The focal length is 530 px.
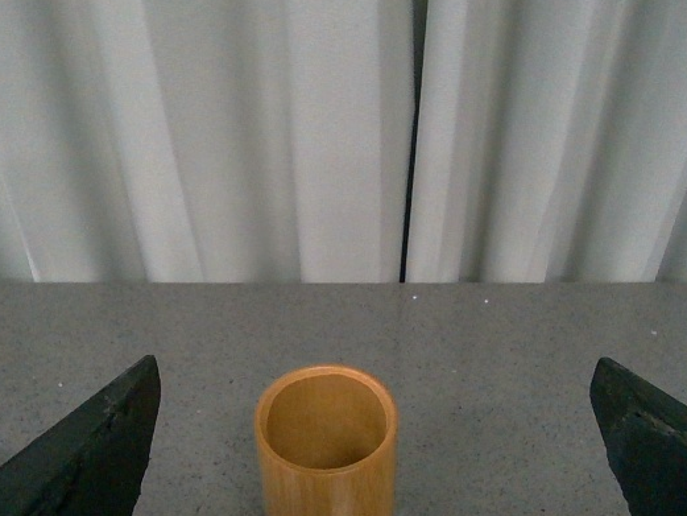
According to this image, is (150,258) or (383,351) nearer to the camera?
(383,351)

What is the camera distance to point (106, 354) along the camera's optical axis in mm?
525

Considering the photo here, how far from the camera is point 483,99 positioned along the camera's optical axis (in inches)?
22.09

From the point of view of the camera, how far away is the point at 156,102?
51.6 centimetres

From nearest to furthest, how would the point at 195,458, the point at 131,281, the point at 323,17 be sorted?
the point at 195,458
the point at 323,17
the point at 131,281

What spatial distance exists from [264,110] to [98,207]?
9.44 inches

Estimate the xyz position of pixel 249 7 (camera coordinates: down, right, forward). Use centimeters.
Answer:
(-24.7, -9.3, 51.0)

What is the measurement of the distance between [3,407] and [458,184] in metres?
0.50

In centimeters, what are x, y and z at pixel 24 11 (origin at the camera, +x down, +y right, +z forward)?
(-23.8, -30.7, 48.7)

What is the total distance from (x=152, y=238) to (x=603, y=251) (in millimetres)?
556

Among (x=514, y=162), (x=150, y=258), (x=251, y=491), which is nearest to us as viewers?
(x=251, y=491)

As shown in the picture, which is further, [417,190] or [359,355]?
[417,190]

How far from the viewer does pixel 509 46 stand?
542 millimetres

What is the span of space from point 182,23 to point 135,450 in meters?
0.48

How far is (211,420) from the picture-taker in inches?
17.89

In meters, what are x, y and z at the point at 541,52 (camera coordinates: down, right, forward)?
(-0.204, 0.195, 0.522)

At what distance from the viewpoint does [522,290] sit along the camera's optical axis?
24.82 inches

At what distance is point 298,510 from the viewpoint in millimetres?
276

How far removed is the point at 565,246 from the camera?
2.204ft

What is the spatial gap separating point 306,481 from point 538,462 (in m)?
0.24

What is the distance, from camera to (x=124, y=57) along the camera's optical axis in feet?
1.64

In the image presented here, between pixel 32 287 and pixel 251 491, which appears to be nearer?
pixel 251 491

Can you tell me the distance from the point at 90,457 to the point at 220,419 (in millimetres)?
403
